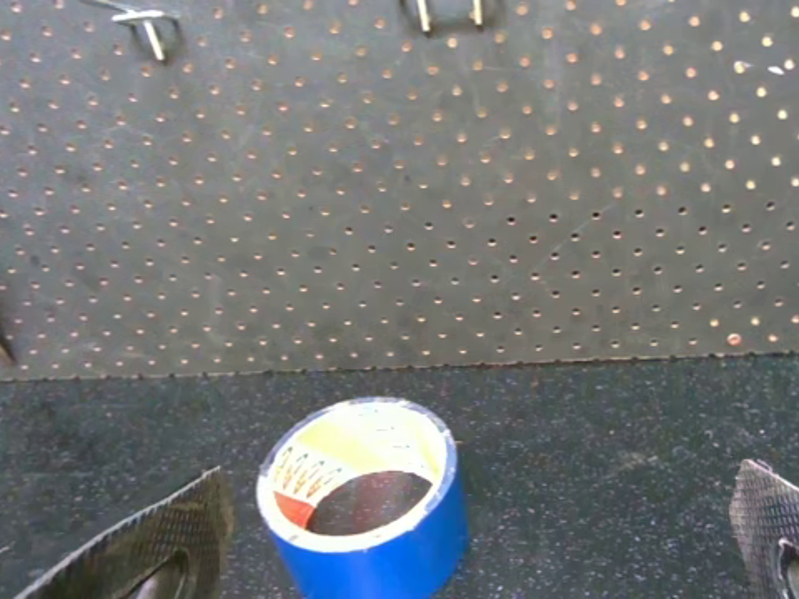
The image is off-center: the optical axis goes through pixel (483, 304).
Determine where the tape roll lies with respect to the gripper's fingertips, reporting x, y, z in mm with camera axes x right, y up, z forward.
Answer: (-68, -66, 198)
